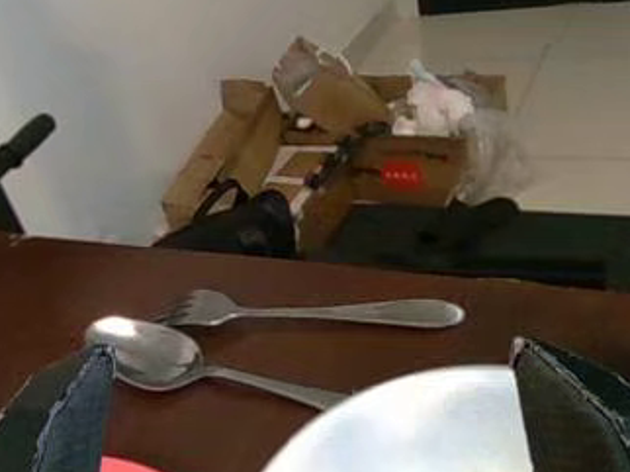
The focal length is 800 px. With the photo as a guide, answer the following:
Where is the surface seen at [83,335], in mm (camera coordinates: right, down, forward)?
(-127, 54, 425)

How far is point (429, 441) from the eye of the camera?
0.295 m

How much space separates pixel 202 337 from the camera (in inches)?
16.10

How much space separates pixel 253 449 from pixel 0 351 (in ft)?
0.590

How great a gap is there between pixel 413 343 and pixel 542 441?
0.273 m

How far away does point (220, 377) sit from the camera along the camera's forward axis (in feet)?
1.232

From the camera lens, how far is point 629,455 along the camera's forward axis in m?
0.081

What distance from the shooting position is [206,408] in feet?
1.188

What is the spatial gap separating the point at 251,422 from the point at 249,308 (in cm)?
8.4

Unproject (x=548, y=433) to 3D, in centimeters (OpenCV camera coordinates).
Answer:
(2.8, 2.4, 9.9)

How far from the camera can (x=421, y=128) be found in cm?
144.7

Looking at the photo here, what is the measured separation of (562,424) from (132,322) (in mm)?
334

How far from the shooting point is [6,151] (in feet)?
2.843

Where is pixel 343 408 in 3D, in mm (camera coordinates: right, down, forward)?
(10, 64, 296)

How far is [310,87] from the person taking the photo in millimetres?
1470

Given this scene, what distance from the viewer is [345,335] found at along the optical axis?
1.273 ft
